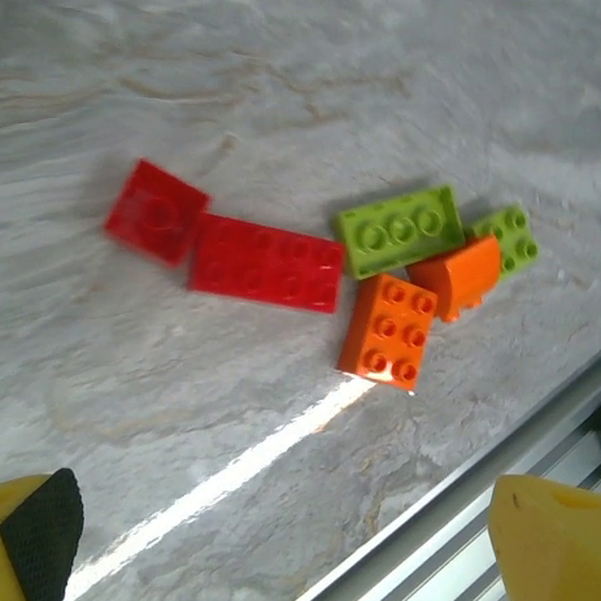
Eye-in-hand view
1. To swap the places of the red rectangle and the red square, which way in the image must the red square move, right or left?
right
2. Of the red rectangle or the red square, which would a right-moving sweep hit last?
the red rectangle
